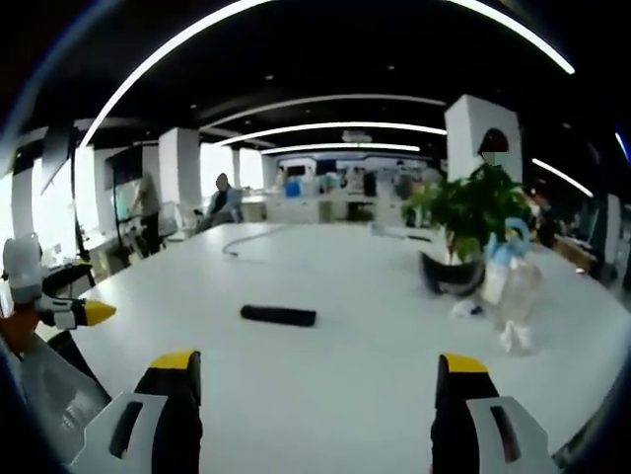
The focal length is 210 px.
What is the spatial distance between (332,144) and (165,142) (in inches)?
159.99

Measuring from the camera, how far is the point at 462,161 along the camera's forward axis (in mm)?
2306

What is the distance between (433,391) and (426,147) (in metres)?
5.689

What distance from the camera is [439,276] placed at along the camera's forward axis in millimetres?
442

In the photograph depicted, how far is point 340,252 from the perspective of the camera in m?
0.725

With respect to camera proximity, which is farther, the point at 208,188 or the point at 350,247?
the point at 208,188

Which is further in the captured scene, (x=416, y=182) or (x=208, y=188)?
(x=208, y=188)

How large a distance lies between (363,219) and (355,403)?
12.975ft

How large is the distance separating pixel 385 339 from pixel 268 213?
293.1 centimetres

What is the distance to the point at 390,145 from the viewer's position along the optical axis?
178.78 inches

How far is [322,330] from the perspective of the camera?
0.348m

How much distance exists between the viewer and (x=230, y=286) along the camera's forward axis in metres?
0.504

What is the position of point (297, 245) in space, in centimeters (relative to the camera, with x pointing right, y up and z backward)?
(-8.3, 3.6, -81.6)

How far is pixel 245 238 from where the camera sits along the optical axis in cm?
95.5

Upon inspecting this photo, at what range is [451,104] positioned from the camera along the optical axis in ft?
7.159

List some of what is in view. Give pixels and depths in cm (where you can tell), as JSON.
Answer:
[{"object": "spray bottle", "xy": [505, 262]}, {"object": "remote", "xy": [279, 315], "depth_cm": 37.9}, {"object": "dark headset", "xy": [449, 276], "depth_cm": 45.2}, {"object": "potted green plant", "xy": [473, 222], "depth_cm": 38.2}]

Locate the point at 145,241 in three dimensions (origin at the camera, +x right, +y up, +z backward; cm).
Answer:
(-205.1, 15.8, -184.8)

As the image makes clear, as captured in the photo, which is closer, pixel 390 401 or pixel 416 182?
pixel 390 401
